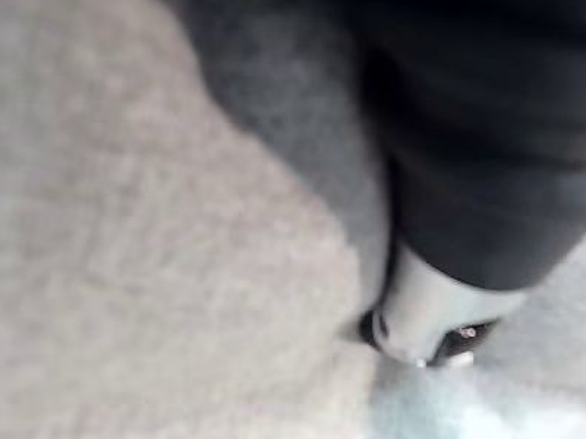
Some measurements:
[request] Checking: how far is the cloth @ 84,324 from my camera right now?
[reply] Depth: 6.4cm.
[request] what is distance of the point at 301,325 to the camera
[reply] 7.8cm.
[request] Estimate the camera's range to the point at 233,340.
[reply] I'd estimate 7.3cm.
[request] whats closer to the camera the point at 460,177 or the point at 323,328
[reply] The point at 460,177 is nearer the lens.
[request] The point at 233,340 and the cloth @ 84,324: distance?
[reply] Around 2.1cm.
